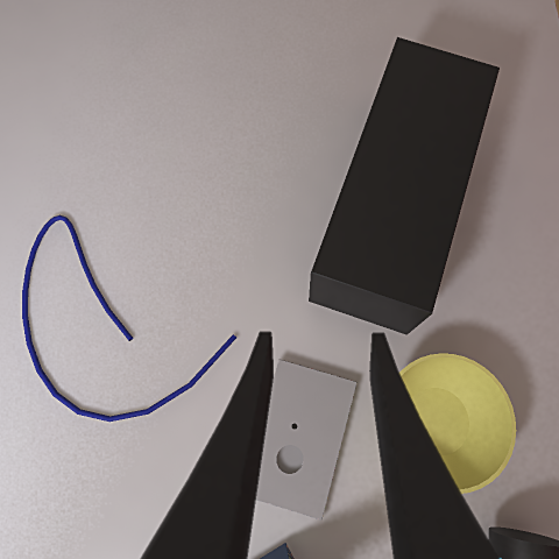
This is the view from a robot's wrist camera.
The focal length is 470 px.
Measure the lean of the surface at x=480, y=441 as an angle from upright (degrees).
44
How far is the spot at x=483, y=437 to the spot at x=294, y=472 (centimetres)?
15.6
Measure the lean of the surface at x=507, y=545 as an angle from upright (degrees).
36
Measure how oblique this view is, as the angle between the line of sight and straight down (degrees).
17
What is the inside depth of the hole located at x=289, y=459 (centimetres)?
0.6
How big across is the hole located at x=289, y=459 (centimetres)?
2.2
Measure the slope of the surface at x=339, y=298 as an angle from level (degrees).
90
